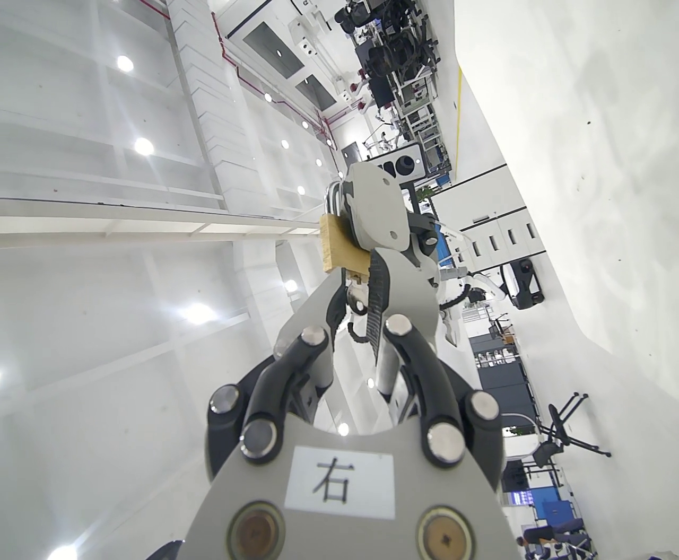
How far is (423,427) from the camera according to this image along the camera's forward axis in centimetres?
6.8

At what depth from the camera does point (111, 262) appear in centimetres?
253.7

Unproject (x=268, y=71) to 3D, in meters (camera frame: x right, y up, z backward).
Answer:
(-1.921, 5.011, -6.130)

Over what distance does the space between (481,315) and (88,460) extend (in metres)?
6.966

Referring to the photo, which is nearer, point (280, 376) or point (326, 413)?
point (280, 376)

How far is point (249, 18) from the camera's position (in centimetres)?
517.1

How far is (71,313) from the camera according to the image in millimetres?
2098

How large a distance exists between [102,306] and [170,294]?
0.680m

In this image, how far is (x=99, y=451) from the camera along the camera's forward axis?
1.925 m

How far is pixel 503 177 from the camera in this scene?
1966 mm

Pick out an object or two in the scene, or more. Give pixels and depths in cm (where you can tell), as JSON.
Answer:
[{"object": "shackle", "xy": [331, 197]}, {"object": "key", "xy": [354, 280], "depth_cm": 15.1}]

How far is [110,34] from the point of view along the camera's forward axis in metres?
3.186

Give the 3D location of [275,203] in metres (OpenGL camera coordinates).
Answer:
(-1.348, 1.318, -4.959)

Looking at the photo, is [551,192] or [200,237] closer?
[551,192]

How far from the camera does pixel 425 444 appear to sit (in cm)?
6.3

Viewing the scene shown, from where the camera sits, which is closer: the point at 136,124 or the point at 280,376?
the point at 280,376

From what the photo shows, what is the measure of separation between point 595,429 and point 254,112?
745.4 centimetres

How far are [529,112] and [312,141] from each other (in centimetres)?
781.2
